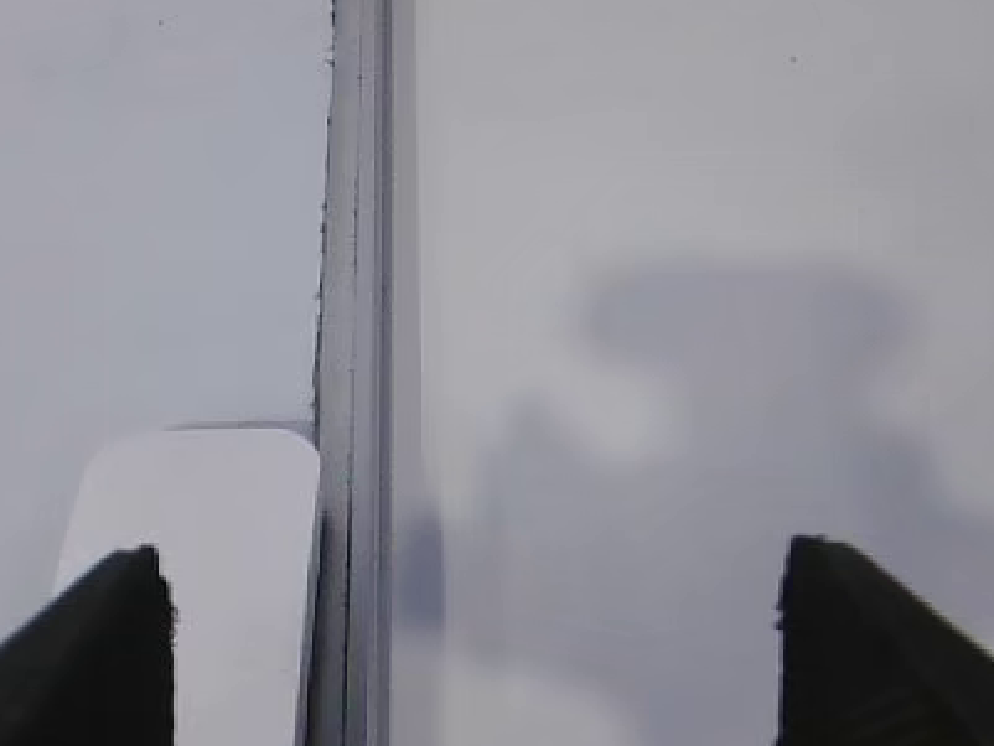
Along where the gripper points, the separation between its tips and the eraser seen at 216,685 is 12 centimeters.
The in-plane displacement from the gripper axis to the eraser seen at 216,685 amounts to 5 centimeters to the left and 10 centimeters down.
